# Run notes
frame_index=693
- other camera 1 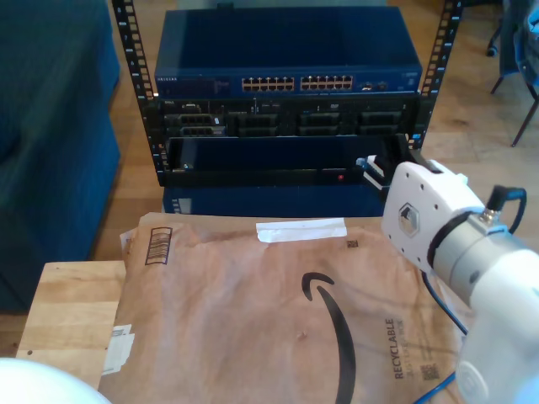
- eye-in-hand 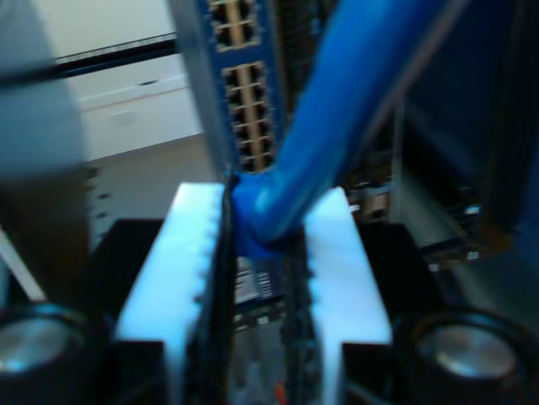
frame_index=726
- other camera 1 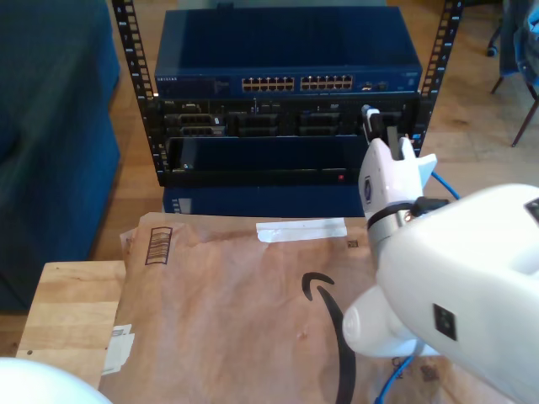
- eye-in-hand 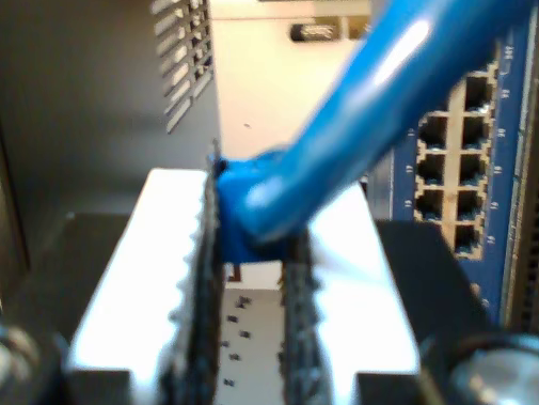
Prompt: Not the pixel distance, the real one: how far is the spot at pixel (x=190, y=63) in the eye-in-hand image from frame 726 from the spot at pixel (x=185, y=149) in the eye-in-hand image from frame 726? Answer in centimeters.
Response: ~7 centimeters

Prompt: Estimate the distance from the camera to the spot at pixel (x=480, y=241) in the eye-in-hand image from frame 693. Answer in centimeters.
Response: ~51 centimeters

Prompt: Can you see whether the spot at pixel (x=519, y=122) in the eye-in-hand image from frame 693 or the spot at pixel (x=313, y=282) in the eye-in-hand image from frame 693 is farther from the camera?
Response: The spot at pixel (x=519, y=122) in the eye-in-hand image from frame 693

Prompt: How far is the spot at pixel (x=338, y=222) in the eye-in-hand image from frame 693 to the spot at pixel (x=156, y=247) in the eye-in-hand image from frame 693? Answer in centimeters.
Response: ~3 centimeters

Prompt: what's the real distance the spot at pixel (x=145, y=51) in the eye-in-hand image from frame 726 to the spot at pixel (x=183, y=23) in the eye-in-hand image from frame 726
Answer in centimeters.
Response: ~9 centimeters

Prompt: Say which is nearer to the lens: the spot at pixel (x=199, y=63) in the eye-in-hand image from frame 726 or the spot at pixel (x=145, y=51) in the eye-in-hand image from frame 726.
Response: The spot at pixel (x=145, y=51) in the eye-in-hand image from frame 726

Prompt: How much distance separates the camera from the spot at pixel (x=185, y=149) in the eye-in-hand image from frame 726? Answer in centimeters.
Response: ~52 centimeters

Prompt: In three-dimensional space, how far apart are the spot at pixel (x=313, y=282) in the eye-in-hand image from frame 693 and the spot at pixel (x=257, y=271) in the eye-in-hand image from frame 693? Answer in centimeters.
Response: ~37 centimeters

